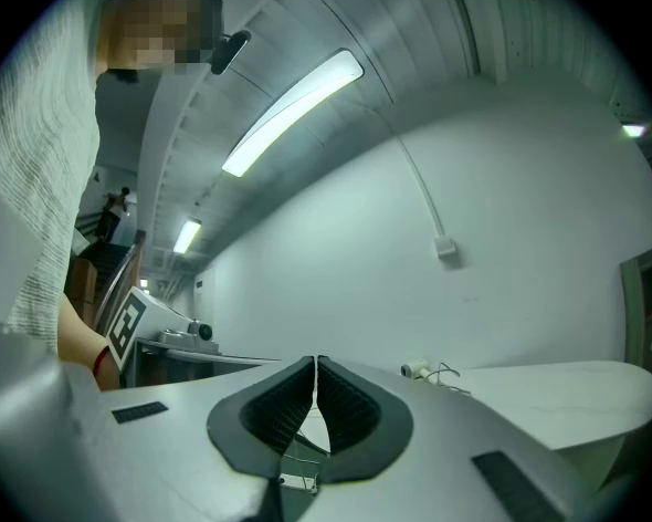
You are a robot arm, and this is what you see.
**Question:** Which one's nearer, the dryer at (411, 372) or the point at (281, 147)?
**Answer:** The dryer at (411, 372).

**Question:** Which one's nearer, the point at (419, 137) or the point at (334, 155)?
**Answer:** The point at (419, 137).

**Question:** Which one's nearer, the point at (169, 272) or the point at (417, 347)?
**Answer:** The point at (417, 347).

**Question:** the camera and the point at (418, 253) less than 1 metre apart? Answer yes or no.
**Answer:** Yes.

